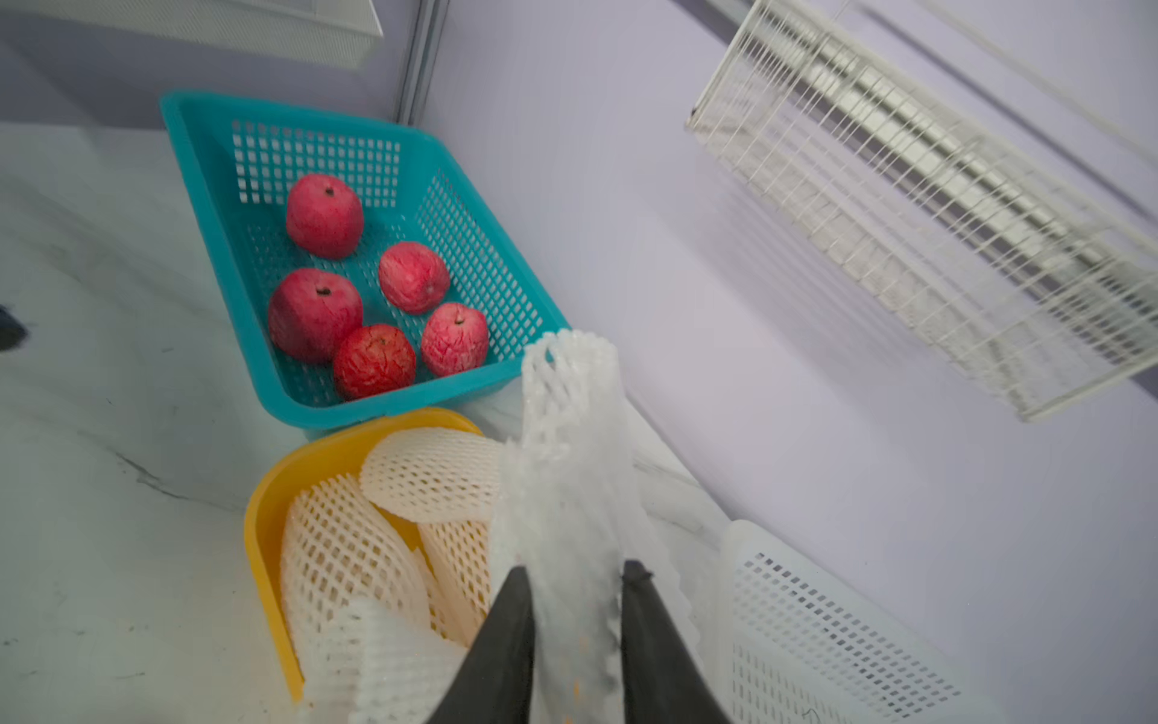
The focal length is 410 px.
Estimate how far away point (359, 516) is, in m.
0.270
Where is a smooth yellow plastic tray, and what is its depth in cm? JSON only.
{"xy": [332, 456], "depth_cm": 28.8}
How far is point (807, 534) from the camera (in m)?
0.495
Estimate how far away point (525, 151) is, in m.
0.587
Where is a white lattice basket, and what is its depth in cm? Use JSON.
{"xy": [923, 187], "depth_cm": 33.0}
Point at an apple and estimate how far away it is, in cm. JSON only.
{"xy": [323, 207], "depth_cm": 41.0}
